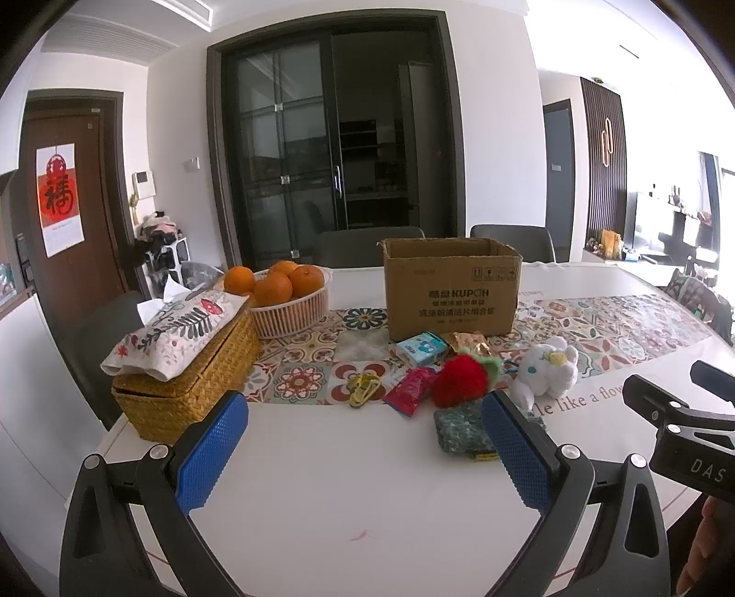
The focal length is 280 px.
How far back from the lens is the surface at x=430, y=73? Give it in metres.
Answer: Roughly 1.350 metres from the viewpoint.
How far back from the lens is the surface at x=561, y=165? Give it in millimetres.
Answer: Somewhere near 2458 millimetres.
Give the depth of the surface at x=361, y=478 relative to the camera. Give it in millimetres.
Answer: About 267 millimetres.
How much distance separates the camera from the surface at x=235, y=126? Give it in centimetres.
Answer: Roughly 143.2 centimetres from the viewpoint.
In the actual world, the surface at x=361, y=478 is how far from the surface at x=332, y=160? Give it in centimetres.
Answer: roughly 170.8 centimetres
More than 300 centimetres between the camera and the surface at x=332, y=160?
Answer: Nope.
